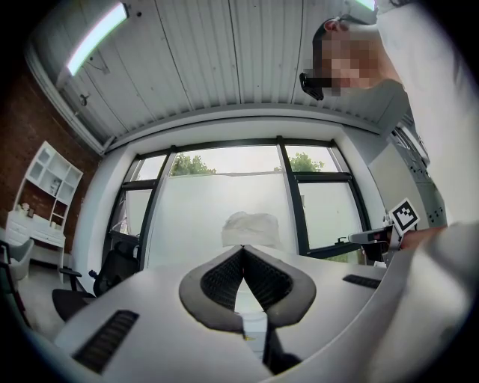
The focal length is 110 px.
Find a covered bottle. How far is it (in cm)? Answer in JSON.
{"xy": [251, 227], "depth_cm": 44.7}
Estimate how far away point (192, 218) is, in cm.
117.4
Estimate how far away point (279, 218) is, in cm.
108.9
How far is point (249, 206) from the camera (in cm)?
117.5
